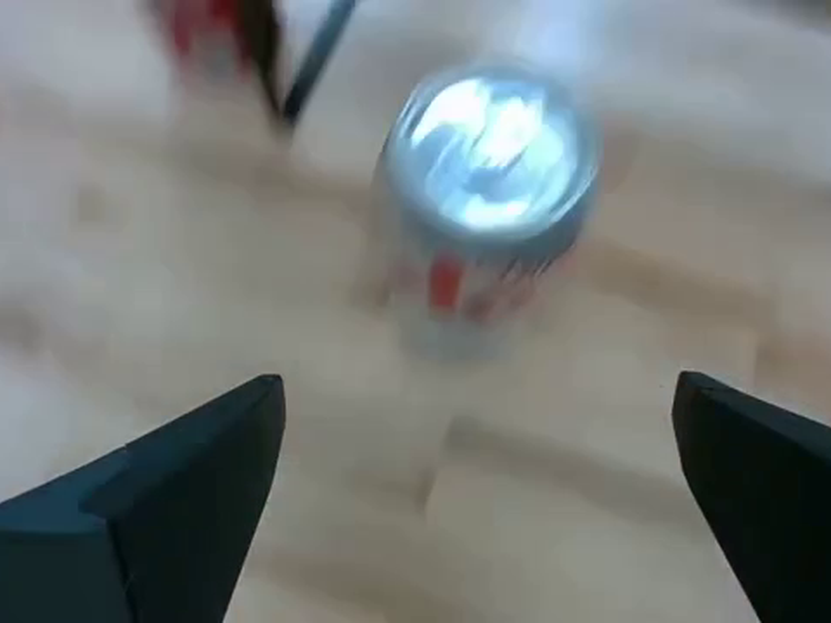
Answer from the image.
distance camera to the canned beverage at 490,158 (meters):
0.147
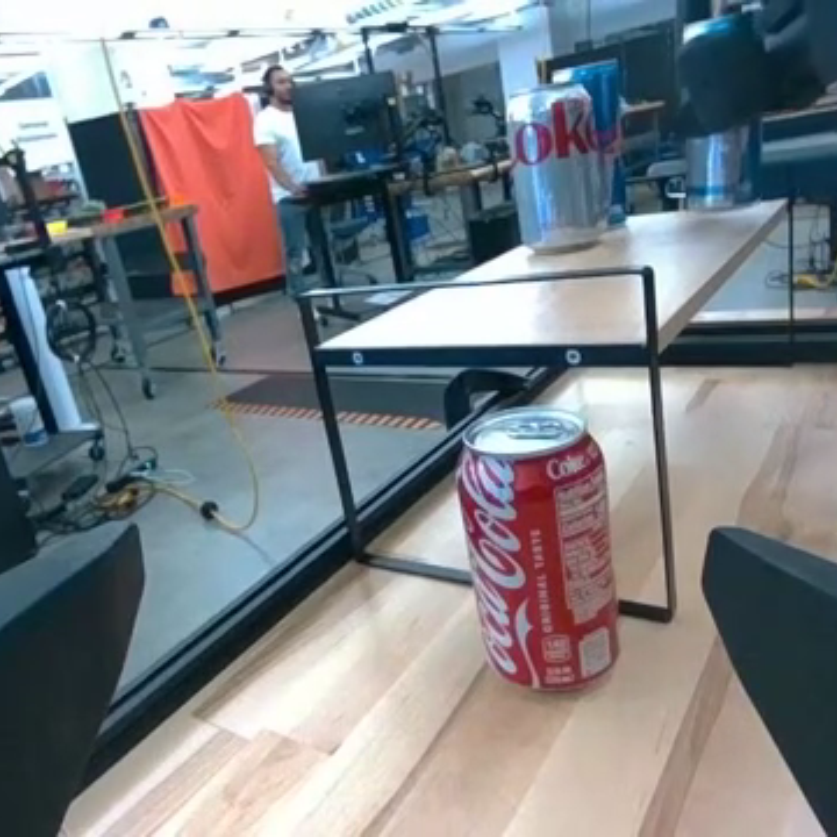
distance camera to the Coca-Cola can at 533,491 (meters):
0.309
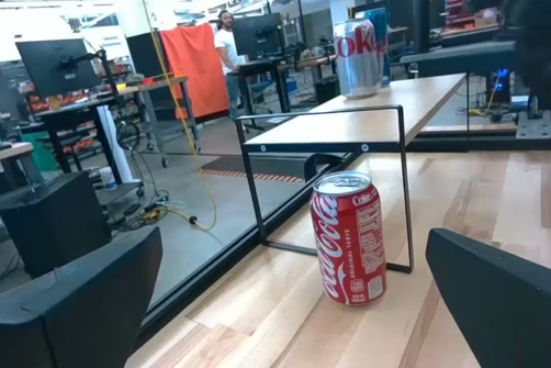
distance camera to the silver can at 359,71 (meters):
0.577
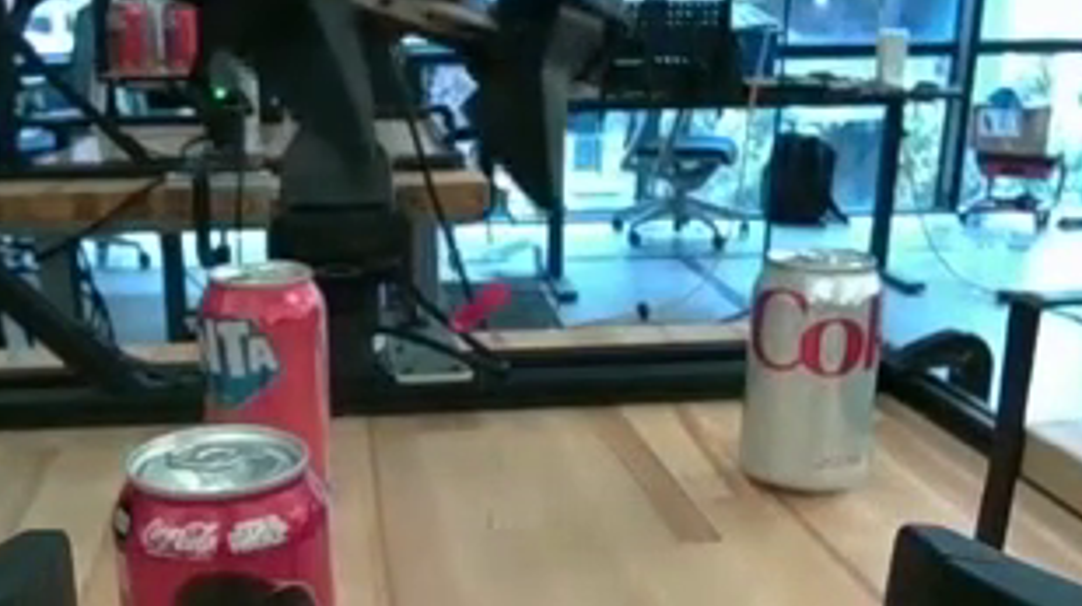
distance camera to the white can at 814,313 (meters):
0.594
